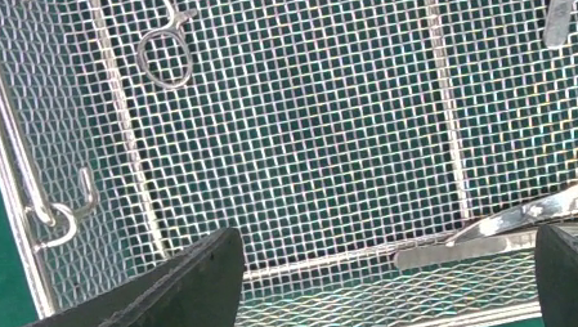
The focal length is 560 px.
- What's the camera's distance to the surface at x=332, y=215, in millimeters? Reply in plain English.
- The surface at x=332, y=215 has a depth from the camera of 282 mm.
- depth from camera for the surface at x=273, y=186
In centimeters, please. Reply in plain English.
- The surface at x=273, y=186 is at a depth of 28.4 cm.
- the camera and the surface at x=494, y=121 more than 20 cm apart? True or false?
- True
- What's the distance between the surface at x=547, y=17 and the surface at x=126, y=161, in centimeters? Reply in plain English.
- The vector from the surface at x=547, y=17 to the surface at x=126, y=161 has a length of 21.8 cm.
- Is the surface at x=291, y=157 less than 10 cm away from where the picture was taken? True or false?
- False
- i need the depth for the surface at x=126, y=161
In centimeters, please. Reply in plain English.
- The surface at x=126, y=161 appears at a camera distance of 29.2 cm.
